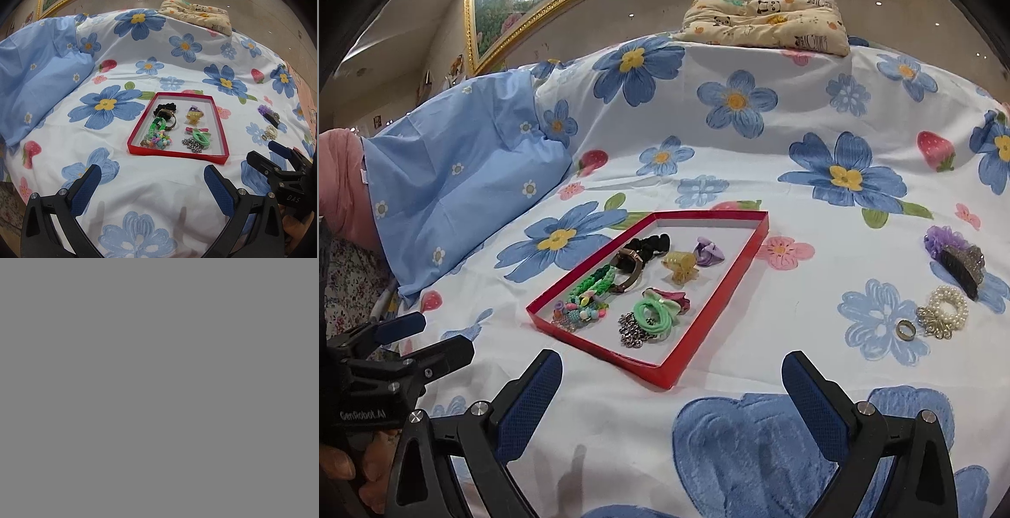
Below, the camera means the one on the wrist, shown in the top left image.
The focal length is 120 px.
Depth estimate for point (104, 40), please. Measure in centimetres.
It's 52.3 centimetres away.
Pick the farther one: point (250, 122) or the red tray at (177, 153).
Point (250, 122) is more distant.
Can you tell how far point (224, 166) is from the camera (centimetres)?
Estimated at 20.4 centimetres.
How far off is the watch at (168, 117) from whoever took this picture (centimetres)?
Looks like 35.0 centimetres.
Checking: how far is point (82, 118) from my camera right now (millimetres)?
It's 359 millimetres away.
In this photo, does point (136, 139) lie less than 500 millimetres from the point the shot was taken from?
Yes
